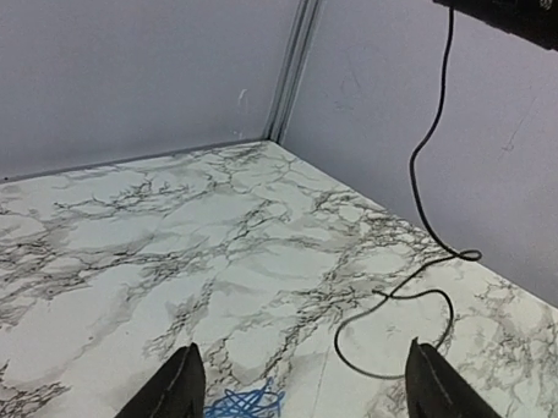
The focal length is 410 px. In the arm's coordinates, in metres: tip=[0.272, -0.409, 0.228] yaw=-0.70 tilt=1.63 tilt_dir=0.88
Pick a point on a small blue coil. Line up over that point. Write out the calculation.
Small blue coil: pixel (257, 407)
Going straight down, the gripper lands: below the picture
Offset right in the picture: about 0.023 m
Offset up in the picture: about 0.128 m
Picture right, in the arm's axes = (cos(yaw), sin(yaw)) = (cos(-0.70), sin(-0.70)) = (0.765, -0.644)
Picture up, in the arm's axes = (-sin(yaw), cos(yaw)) = (0.644, 0.765)
Move = offset right * picture right + offset up * picture up = 0.023 * (0.765, -0.644) + 0.128 * (0.644, 0.765) = (0.100, 0.083) m
Goal = tip + move = (0.272, -0.409) + (0.100, 0.083) = (0.372, -0.326) m
Length of the move = sqrt(0.100^2 + 0.083^2) = 0.130 m
Lined up already (within 0.02 m)? 0.130 >= 0.02, so no
